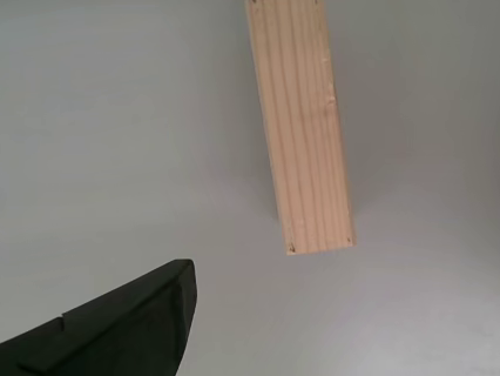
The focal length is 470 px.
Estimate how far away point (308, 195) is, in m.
0.222
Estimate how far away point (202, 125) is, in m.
0.275
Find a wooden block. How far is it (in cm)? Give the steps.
Location: (288, 22)
Edge pixels: (264, 126), (339, 115)
Size in pixels = √((339 - 264)² + (126 - 115)²) = 76 px
True size ≈ 3.5 cm
Depth = focal length · true size / size in pixels = 470 · 3.5 / 76 = 21.6 cm
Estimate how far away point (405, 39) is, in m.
0.270
